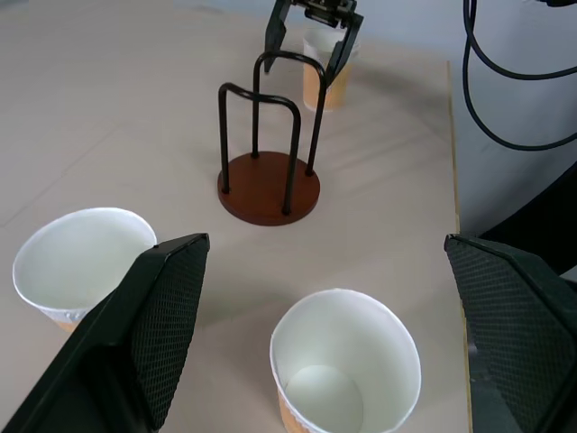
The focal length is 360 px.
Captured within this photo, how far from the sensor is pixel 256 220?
31.5cm

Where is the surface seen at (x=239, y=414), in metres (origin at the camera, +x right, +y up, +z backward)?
(-0.030, -0.121, -0.217)

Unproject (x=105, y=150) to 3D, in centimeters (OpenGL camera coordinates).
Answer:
(-19.2, 7.2, -37.0)

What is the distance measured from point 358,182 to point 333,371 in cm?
19.6

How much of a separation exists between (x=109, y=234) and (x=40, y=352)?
0.317 ft

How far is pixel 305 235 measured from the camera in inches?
12.40

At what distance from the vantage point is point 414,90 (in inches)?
19.65

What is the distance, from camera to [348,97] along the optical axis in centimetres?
47.5

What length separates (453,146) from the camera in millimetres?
421

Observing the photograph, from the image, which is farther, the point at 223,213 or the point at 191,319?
the point at 223,213

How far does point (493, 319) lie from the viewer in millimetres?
80

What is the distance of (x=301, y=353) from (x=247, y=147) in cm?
24.1

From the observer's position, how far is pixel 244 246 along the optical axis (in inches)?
11.87

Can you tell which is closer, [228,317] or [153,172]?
[228,317]

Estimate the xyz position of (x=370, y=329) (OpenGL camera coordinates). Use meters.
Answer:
(0.046, -0.062, -0.198)

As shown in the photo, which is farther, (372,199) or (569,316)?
(372,199)

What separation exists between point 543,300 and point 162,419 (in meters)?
0.078

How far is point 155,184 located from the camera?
13.41 inches

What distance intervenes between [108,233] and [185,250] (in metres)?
0.164

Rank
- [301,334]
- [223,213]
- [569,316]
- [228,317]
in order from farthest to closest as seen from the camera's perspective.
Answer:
[223,213] → [228,317] → [301,334] → [569,316]

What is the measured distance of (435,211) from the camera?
1.134ft

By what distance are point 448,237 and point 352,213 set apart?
23.3cm

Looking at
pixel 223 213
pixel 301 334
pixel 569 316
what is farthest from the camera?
pixel 223 213
